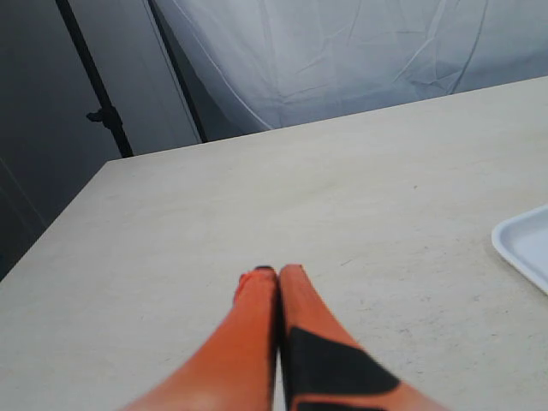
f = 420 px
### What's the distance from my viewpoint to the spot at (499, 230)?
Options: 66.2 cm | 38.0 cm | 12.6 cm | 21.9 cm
38.0 cm

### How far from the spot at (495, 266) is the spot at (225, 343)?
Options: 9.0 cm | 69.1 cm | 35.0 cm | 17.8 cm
35.0 cm

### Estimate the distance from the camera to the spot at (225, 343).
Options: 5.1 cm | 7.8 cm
7.8 cm

